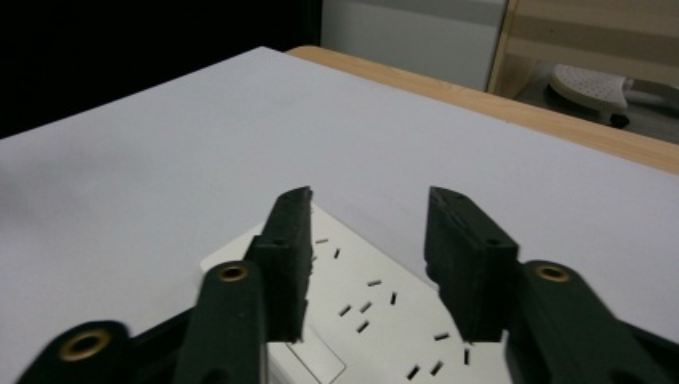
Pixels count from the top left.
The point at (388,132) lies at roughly 35.2 cm from the camera.
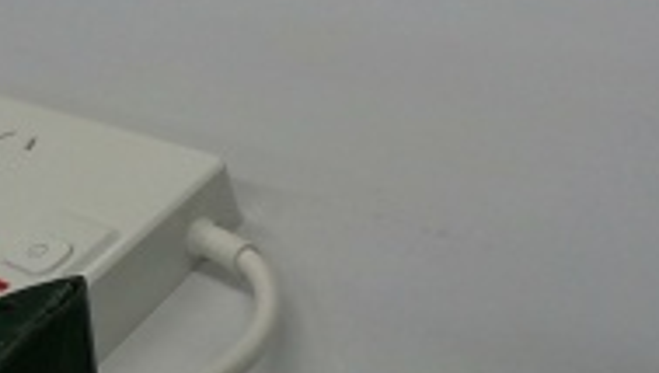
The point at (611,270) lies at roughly 21.4 cm from the camera.
